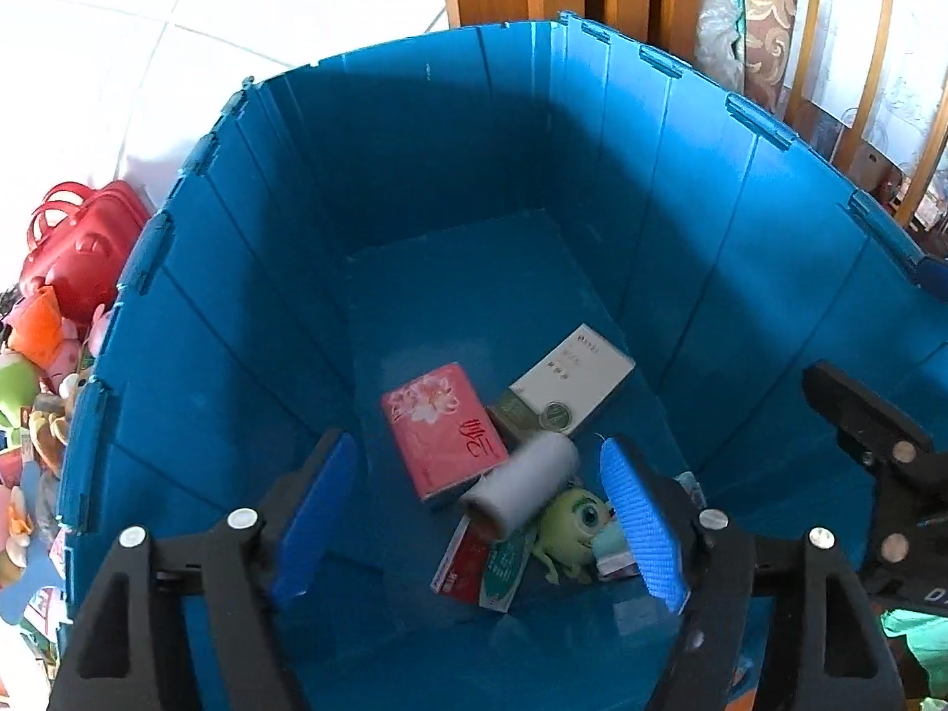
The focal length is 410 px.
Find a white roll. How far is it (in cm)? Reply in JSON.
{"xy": [547, 472], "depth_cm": 32.5}
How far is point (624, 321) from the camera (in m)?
0.473
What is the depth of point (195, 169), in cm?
22.4
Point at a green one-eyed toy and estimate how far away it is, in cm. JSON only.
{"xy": [577, 514], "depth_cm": 31.0}
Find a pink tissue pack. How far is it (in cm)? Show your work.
Pixel: (447, 438)
Edges: (401, 455), (486, 413)
Size in the image = sqrt((486 - 401)**2 + (455 - 413)**2) = 95 px
Actual size ~ 9.2 cm
Distance from the camera = focal length * actual size / size in the image = 410 * 9.2 / 95 = 39.7 cm
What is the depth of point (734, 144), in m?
0.234
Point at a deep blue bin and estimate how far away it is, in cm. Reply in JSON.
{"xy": [380, 215], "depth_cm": 55.1}
